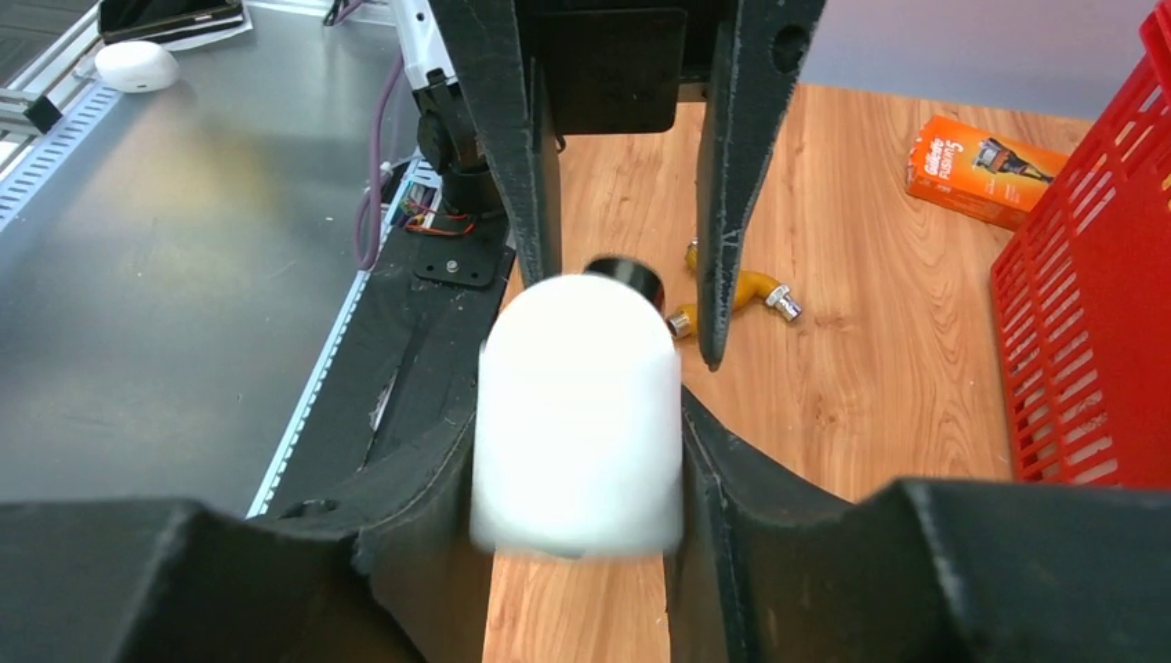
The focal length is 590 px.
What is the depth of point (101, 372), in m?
0.465
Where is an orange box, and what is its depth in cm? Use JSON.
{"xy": [982, 173], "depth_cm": 57.2}
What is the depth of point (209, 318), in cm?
49.1
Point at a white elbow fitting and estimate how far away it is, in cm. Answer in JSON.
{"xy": [579, 435], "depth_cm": 8.0}
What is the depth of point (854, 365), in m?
0.486
